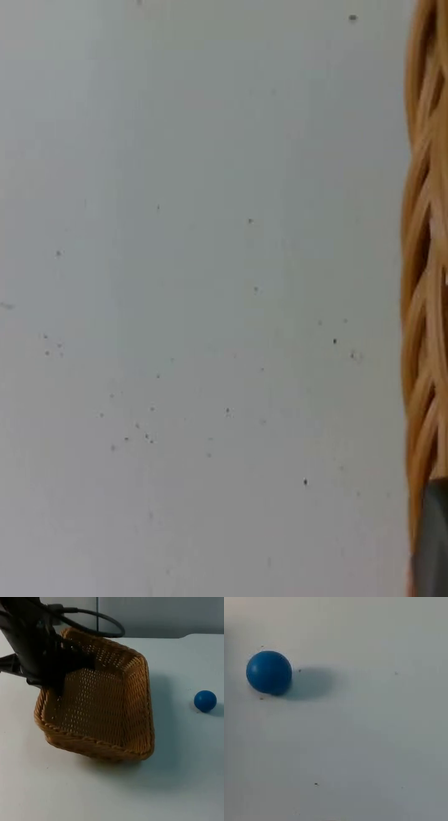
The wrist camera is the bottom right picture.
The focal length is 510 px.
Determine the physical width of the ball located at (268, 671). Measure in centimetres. 4 cm
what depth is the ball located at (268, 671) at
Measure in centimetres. 48 cm
